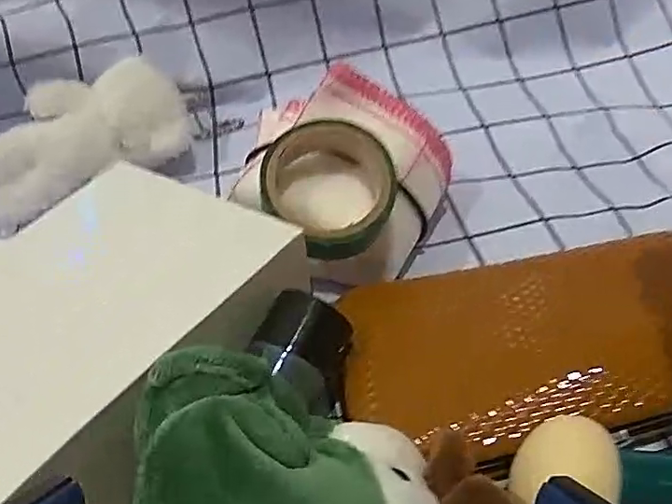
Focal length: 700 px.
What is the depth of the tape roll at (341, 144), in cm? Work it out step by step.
True span: about 4.9 cm
Opposite edges: (282, 135), (379, 233)
Span in pixels = sqrt((379 - 282)^2 + (233 - 135)^2) = 138 px
Distance from the camera = focal length * true span / span in pixels = 700 * 4.9 / 138 = 24.9 cm
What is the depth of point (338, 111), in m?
0.26
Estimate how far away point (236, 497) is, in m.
0.14
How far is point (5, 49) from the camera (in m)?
0.33
